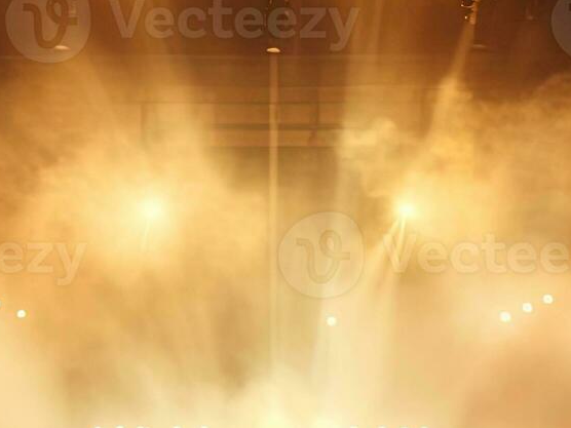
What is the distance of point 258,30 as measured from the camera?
11161mm

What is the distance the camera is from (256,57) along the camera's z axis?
38.3 ft

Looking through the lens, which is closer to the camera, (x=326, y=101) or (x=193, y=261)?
(x=326, y=101)

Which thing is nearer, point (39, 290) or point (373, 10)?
point (373, 10)

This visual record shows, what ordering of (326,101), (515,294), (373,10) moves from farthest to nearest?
(515,294)
(326,101)
(373,10)

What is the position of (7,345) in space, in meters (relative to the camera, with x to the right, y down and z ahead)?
(-6.44, 3.08, 15.57)

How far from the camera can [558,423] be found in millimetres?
14758

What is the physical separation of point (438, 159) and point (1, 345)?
10439mm

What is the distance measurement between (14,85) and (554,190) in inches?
394

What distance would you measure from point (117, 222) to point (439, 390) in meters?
8.46

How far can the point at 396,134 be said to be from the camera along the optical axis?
1352 centimetres

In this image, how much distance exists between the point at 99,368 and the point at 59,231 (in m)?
3.80

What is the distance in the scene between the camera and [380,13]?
1091 cm

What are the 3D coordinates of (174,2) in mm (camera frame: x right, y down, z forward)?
(-1692, -3097, 10710)

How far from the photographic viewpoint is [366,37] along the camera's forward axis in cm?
1130

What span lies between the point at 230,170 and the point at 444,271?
5.37 meters

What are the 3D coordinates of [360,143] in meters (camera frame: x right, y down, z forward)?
(1.44, -1.31, 13.82)

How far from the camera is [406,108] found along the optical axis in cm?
1292

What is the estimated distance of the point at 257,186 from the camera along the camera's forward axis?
14.9 meters

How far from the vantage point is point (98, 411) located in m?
16.1

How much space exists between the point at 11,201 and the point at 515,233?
33.4ft

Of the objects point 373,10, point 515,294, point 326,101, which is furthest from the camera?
point 515,294

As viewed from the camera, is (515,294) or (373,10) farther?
(515,294)
